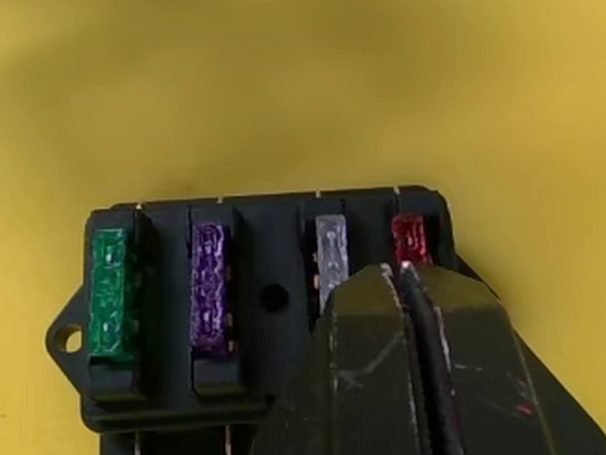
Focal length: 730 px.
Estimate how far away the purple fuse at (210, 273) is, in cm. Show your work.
Real span ≈ 2.2 cm
Edge pixels: (210, 222), (210, 356)
Apparent span = 356 − 222 = 134 px
Distance from the camera = focal length × real span / apparent span = 730 × 2.2 / 134 = 12.0 cm
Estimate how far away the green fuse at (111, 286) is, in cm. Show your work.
Real span ≈ 2.1 cm
Edge pixels: (111, 230), (111, 359)
Apparent span = 359 − 230 = 129 px
Distance from the camera = focal length × real span / apparent span = 730 × 2.1 / 129 = 11.9 cm
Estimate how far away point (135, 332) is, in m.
0.12
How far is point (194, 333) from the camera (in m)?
0.11
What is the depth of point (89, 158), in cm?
14.7
